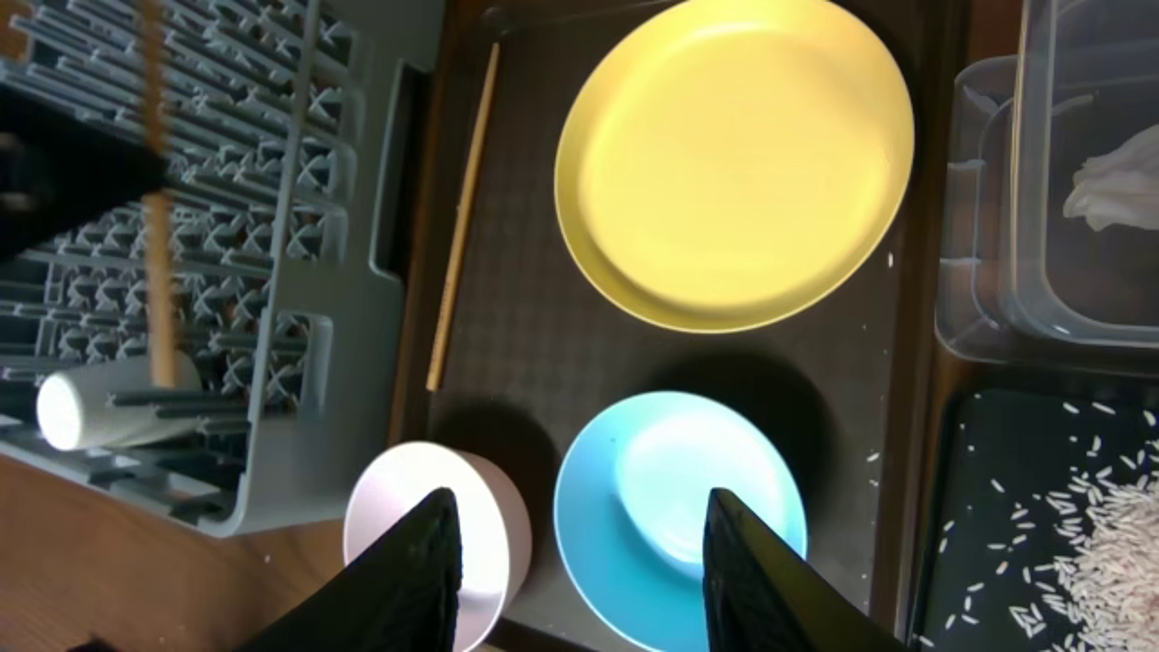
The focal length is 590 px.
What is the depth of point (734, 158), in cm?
31.9
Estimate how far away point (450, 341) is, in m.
0.39
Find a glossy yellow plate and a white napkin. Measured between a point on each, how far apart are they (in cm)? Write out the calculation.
Glossy yellow plate: pixel (734, 162), depth ~ 31.9 cm
White napkin: pixel (1112, 198), depth ~ 21.7 cm
Offset across the image ~ 12.1 cm
Depth offset = 31.9 - 21.7 = 10.2 cm
Distance = sqrt(offset across the image**2 + depth offset**2) = sqrt(12.1**2 + 10.2**2) = 15.8 cm
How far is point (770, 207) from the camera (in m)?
0.31
